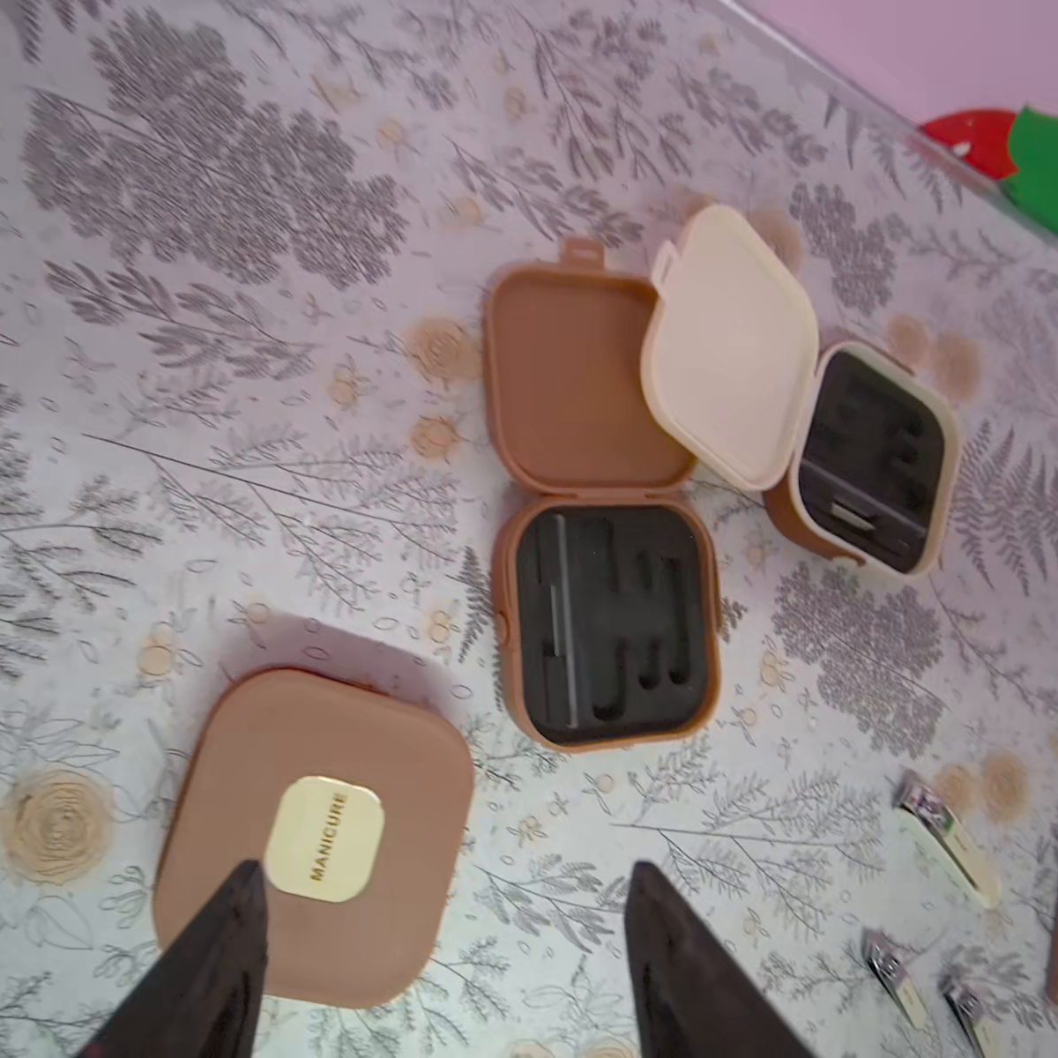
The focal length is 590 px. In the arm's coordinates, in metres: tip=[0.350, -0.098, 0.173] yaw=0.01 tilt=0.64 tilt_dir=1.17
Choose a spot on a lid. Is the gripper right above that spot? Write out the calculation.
Lid: pixel (734, 332)
Where the gripper would land: (353, 731)
Gap right in the picture ≈ 0.178 m
Gap up in the picture ≈ 0.166 m
Picture right, in the arm's axes = (cos(yaw), sin(yaw)) = (cos(0.01), sin(0.01)) = (1.000, 0.010)
Picture up, in the arm's axes = (-sin(yaw), cos(yaw)) = (-0.010, 1.000)
Move = gap right · picture right + gap up · picture up = 0.178 · (1.000, 0.010) + 0.166 · (-0.010, 1.000) = (0.176, 0.168) m
Target = tip + move = (0.350, -0.098) + (0.176, 0.168) = (0.526, 0.070) m
Length of the move = √(0.176² + 0.168²) = 0.243 m
Lined up (within 0.02 m)? 0.243 ≥ 0.02, so no
